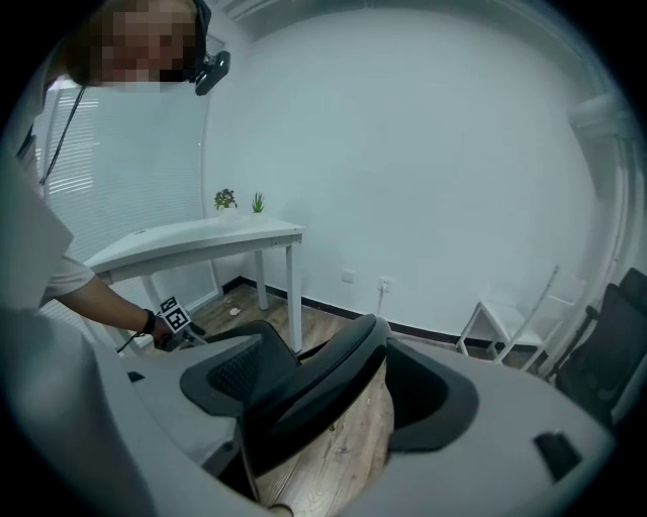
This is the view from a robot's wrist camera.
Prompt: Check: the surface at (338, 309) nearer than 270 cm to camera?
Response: yes

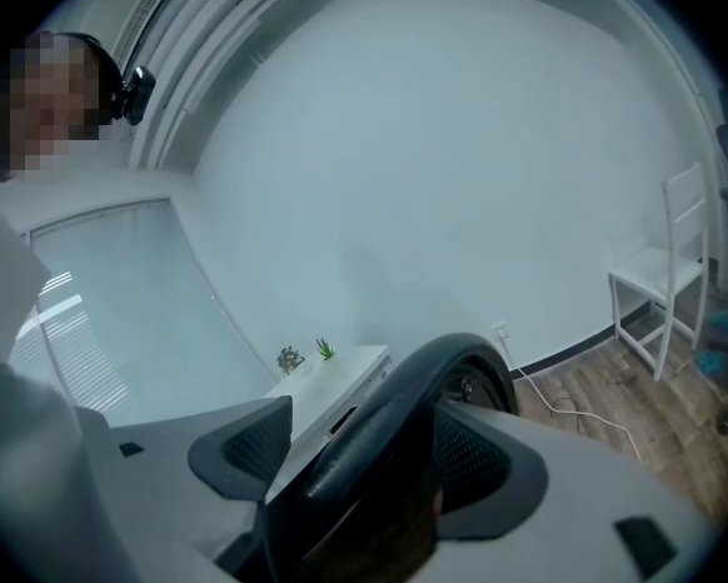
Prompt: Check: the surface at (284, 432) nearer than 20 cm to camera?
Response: yes

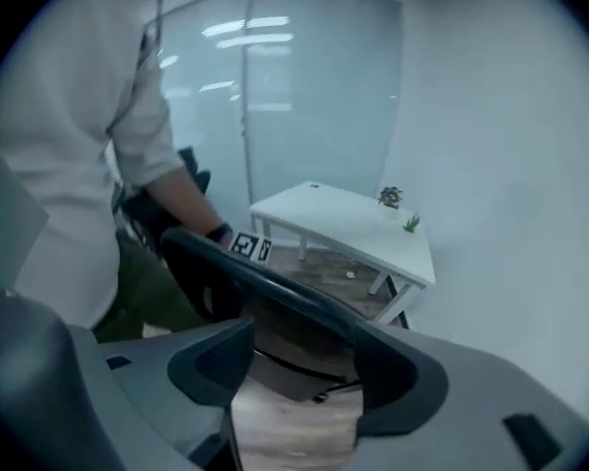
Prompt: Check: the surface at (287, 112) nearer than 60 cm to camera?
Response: no

